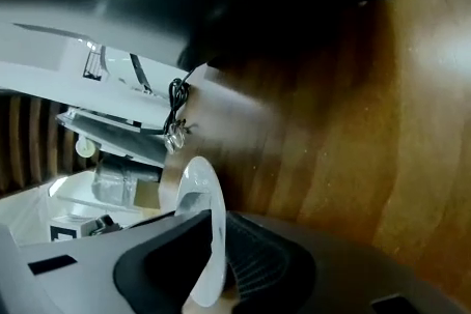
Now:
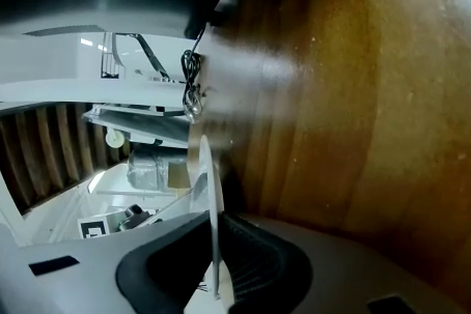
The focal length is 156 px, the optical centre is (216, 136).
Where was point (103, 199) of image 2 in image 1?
[63, 205]
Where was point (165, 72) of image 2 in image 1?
[149, 86]
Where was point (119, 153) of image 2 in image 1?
[87, 161]
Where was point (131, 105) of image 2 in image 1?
[107, 115]
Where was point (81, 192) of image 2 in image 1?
[41, 194]
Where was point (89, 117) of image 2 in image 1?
[62, 120]
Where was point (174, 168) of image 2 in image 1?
[143, 185]
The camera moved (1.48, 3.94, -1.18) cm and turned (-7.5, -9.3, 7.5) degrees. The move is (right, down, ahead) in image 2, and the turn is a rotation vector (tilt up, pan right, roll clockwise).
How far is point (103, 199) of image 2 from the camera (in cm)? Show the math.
In image 1: (63, 205)
Lens distortion: too large to triangulate
Depth ≈ 322.9 cm
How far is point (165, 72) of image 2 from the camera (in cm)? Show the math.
In image 1: (149, 86)
Lens distortion: too large to triangulate
Depth ≈ 143.7 cm
